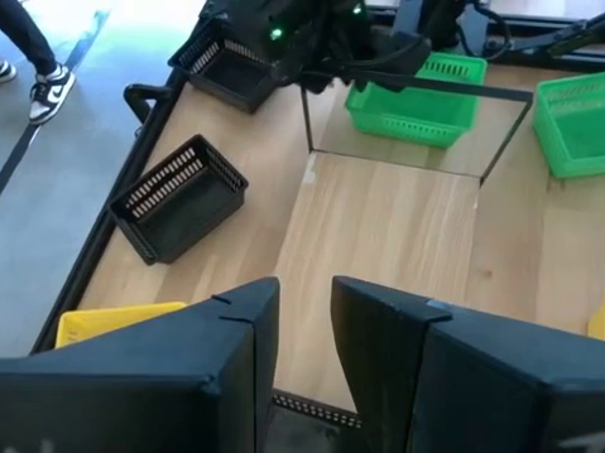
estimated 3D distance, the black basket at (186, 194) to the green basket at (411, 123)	31.6 centimeters
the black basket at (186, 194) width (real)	16.4 centimeters
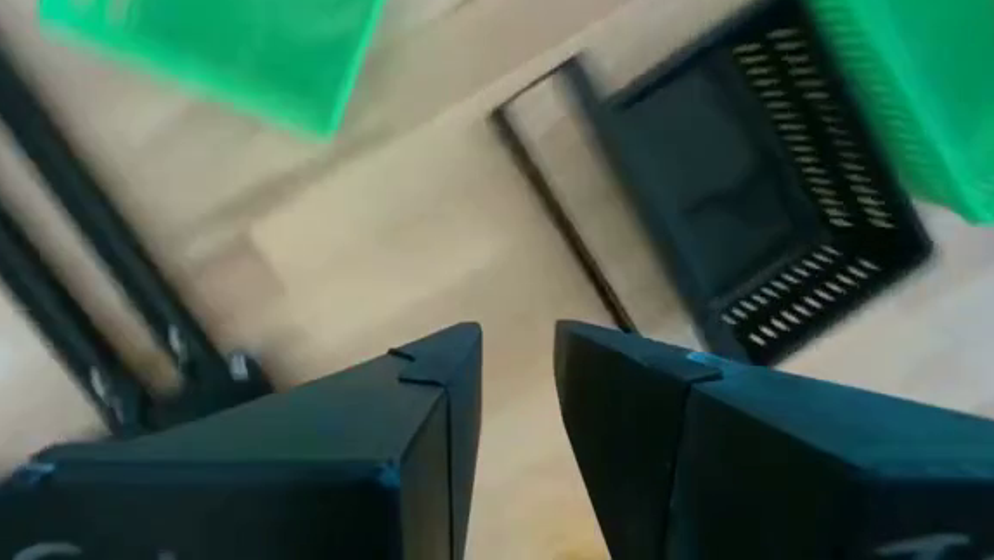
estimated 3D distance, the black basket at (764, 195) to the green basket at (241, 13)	32.9 centimeters
